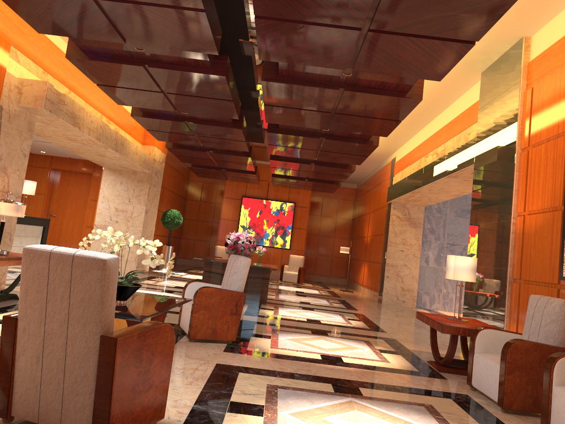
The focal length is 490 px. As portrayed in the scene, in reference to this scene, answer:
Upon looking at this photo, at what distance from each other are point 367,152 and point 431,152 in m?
1.34

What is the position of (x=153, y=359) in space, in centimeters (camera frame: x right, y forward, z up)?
(-71, 267, -91)

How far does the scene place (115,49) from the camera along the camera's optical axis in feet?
20.7

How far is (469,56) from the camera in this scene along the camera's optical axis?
708cm

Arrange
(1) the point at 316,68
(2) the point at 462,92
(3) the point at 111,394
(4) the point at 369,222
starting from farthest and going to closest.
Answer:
(4) the point at 369,222
(2) the point at 462,92
(1) the point at 316,68
(3) the point at 111,394

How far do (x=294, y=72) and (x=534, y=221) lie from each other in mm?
3381

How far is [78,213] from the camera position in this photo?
14937 millimetres

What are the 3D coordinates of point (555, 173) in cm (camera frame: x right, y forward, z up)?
(293, 524, 20)

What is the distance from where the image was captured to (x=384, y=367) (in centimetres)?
513

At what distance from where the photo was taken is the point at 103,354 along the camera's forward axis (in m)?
2.38

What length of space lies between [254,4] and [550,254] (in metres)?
3.95

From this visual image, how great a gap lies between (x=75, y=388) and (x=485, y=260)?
5632 millimetres

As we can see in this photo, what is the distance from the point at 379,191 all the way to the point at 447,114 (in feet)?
19.2

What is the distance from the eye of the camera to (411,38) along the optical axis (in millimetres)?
4781

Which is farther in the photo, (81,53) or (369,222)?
(369,222)

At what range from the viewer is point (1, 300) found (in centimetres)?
636

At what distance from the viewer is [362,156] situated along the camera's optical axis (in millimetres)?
10513

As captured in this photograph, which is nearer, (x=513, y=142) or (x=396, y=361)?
(x=396, y=361)

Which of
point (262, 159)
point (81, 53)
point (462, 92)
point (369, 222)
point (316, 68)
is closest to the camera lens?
point (316, 68)

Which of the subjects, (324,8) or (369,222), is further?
(369,222)

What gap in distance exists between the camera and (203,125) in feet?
31.1

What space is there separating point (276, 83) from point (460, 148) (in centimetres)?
350

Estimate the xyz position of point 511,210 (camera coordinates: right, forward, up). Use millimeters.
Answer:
(2831, 6037, -224)
